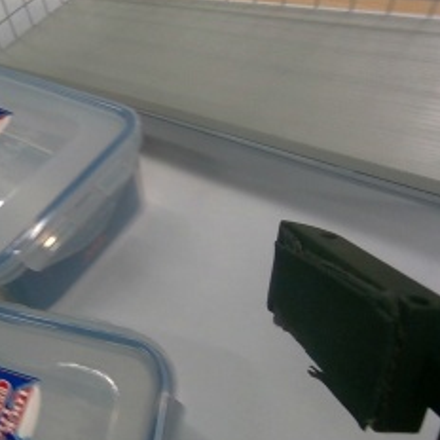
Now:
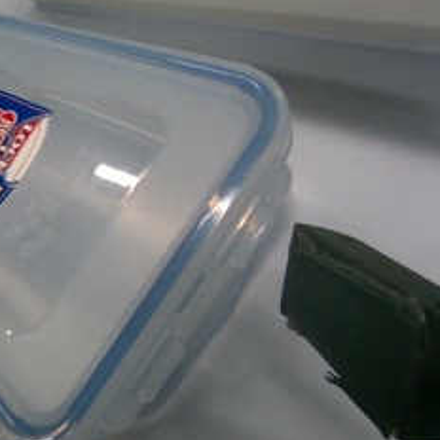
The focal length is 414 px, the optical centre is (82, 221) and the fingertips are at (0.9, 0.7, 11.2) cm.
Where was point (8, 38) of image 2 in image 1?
out of view
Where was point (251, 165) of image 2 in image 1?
[119, 143]
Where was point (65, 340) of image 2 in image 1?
[6, 219]
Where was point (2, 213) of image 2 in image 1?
out of view
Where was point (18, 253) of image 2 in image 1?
out of view
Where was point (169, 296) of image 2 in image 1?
[71, 197]
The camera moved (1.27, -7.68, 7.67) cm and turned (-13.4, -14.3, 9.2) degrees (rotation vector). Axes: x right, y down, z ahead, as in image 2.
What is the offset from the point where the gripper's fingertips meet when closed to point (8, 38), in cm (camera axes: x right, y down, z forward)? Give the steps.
Same point in image 1: out of view, so can't triangulate
Depth ≈ 18.6 cm
Right of the camera = (x − centre x) × depth ÷ focal length = (8 − 82) × 18.6 ÷ 414 = -3.3 cm
Down from the camera = (y − centre y) × depth ÷ focal length = (38 − 221) × 18.6 ÷ 414 = -8.2 cm
Offset = (right, down, depth) − fingertips = (-3.3, -8.2, 18.6) − (0.9, 0.7, 11.2) = (-4.2, -8.9, 7.4) cm
Between the fingers? no
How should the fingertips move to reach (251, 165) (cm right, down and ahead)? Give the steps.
Same point in image 1: (119, 143)
Lens distortion: small
With the camera's turn undone = (119, 143) rotated by (13.4, 14.3, -9.2) degrees = (212, 14)
Disparity in y = 14 − 165 = -151 px
Pixels from centre = 14 − 221 = -207 px
Depth = (focal length × move down − pixels from centre × move ahead) ÷ disparity = (414 × (-7.68) − (-207) × 7.67) ÷ (-151) = (-3179.52 − (-1587.69)) ÷ (-151) = -1591.83 ÷ (-151) = 10.5 cm
Right of the camera = (x − centre x) × depth ÷ focal length = (251 − 82) × 10.5 ÷ 414 = 4.3 cm
Down from the camera = (y − centre y) × depth ÷ focal length = (165 − 221) × 10.5 ÷ 414 = -1.4 cm
Offset = (right, down, depth) − fingertips = (4.3, -1.4, 10.5) − (0.9, 0.7, 11.2) = (3.4, -2.1, -0.7) cm
Between the fingers? no
